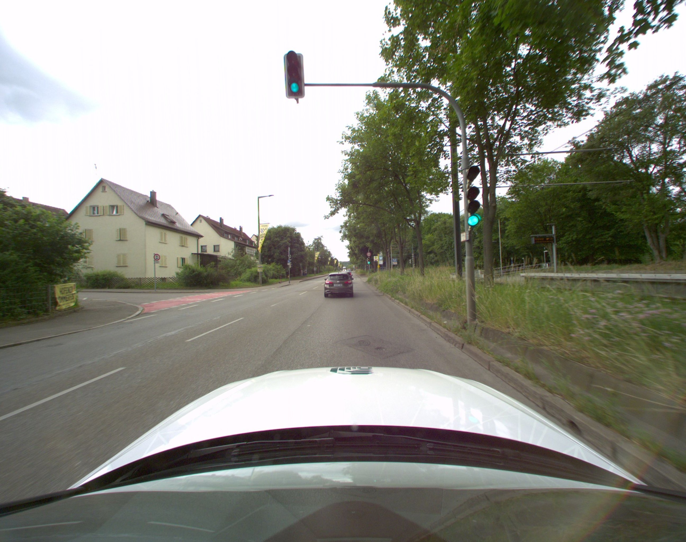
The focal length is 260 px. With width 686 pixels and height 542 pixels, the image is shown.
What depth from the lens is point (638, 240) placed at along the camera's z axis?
23821mm

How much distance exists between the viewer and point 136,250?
28381 mm

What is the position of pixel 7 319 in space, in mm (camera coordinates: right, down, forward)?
(-10906, 1596, 8230)

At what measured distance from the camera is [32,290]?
9.49 metres

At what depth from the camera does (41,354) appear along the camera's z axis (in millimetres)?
5572

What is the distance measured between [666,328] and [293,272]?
57.4 meters

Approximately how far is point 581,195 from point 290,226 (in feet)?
135

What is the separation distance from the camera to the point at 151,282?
79.7 feet

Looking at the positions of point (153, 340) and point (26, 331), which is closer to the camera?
point (153, 340)

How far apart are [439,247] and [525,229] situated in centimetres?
2624

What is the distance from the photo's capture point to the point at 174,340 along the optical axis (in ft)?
20.2

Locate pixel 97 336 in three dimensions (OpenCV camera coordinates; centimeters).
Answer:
(-700, 184, 717)

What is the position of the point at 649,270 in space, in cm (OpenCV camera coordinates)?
(1810, 6, 1539)

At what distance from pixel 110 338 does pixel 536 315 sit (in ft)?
32.0

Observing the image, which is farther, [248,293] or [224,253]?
[224,253]

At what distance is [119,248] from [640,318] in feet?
126

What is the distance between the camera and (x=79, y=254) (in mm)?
11352

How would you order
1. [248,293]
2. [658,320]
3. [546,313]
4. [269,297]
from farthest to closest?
[248,293] > [269,297] > [546,313] > [658,320]

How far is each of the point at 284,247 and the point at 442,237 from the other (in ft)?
104

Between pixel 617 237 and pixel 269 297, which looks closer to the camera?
pixel 269 297

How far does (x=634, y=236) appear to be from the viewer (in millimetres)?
20412

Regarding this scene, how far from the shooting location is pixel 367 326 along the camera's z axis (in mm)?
7066

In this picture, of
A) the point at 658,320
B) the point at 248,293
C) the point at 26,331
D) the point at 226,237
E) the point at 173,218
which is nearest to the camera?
the point at 658,320
